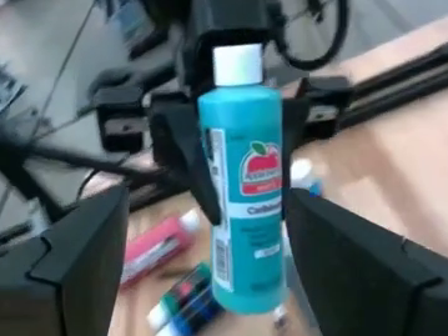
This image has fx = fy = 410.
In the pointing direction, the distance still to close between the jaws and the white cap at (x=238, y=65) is 0.138 m.
